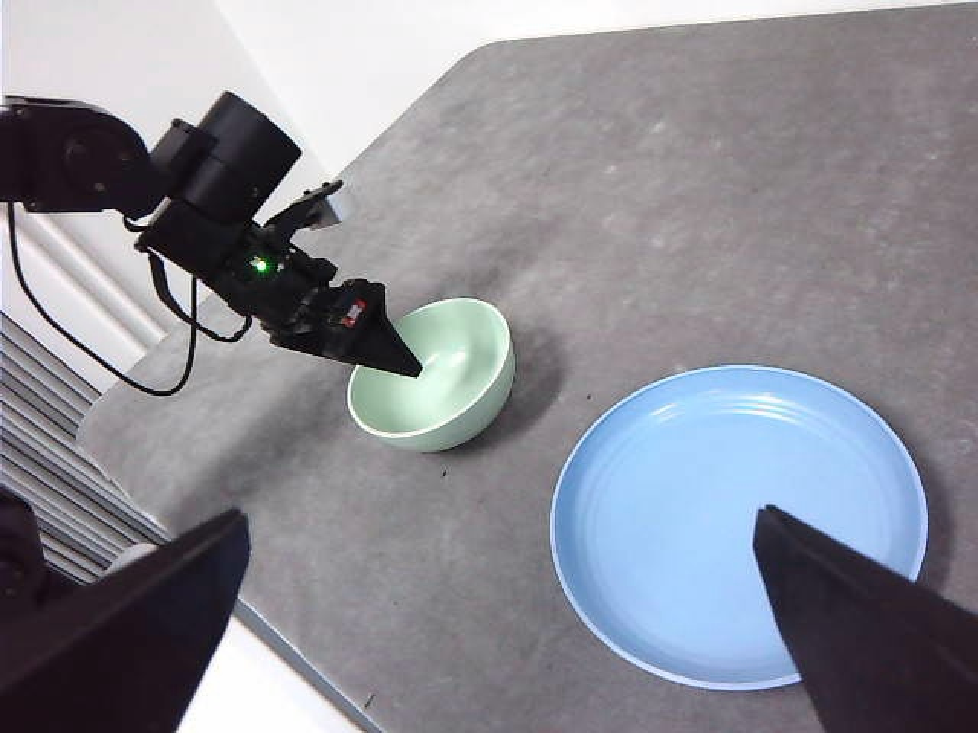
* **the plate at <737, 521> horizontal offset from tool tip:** right by 5.3 in
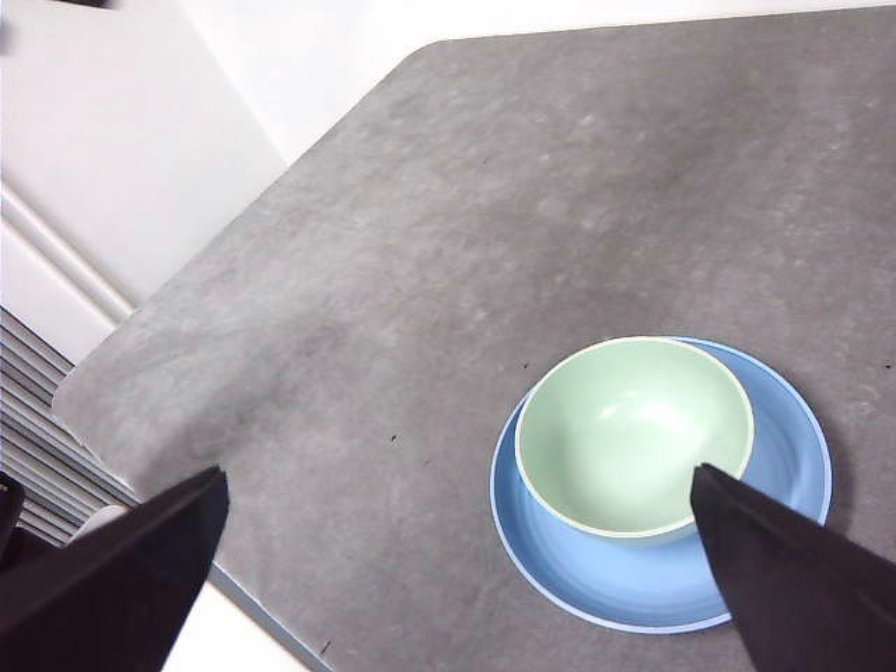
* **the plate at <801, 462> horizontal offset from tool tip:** right by 7.7 in
